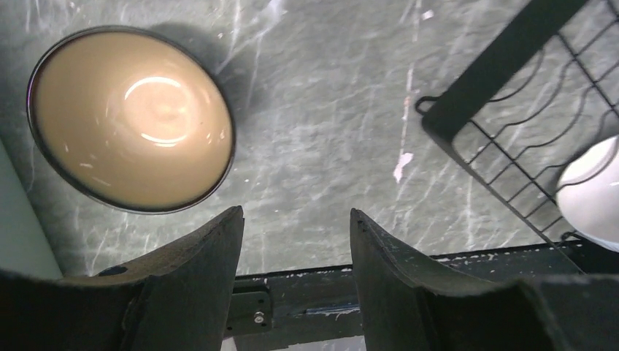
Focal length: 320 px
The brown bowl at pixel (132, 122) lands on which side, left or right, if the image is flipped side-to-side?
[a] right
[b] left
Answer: [a] right
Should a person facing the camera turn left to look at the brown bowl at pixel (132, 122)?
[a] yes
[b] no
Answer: [b] no
